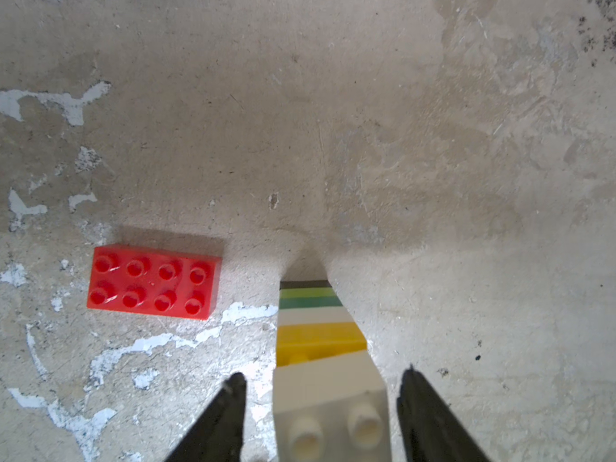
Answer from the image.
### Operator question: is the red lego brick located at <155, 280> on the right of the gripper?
no

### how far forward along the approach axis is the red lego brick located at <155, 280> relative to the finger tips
around 73mm

